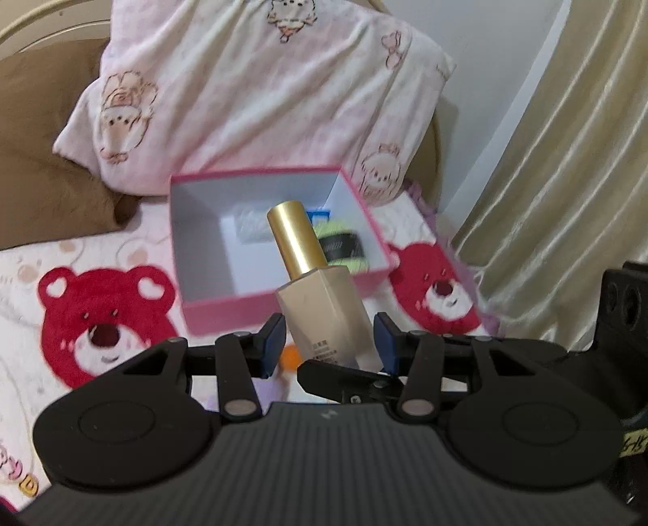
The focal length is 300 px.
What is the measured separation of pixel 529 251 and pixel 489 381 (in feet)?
2.799

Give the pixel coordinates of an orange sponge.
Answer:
(290,356)

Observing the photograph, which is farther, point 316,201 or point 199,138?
point 316,201

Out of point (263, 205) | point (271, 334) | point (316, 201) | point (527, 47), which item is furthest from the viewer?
point (527, 47)

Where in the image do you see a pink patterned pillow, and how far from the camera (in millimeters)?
[259,89], 417 millimeters

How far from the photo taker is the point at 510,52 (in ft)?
2.176

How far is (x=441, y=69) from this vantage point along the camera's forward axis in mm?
507

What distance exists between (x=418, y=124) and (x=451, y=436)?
0.607m

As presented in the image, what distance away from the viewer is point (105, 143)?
33.5 centimetres

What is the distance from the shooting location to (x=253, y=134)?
1.494 feet

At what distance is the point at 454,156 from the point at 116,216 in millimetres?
996

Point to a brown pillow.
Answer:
[49,194]

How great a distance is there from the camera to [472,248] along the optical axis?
0.869m

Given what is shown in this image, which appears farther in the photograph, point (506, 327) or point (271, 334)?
point (506, 327)

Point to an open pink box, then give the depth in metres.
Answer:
(211, 312), 0.322 metres

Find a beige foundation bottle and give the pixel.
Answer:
(322, 308)

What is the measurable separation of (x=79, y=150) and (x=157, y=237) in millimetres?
198

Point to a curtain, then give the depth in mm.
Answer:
(567, 162), 589 mm

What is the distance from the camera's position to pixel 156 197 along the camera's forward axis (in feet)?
1.591

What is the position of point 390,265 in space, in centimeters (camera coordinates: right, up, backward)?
(8.4, -1.6, -41.1)

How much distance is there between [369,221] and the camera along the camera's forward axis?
459 mm

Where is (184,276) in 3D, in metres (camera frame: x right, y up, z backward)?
(-0.217, -0.034, -0.420)

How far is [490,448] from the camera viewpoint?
0.043 meters
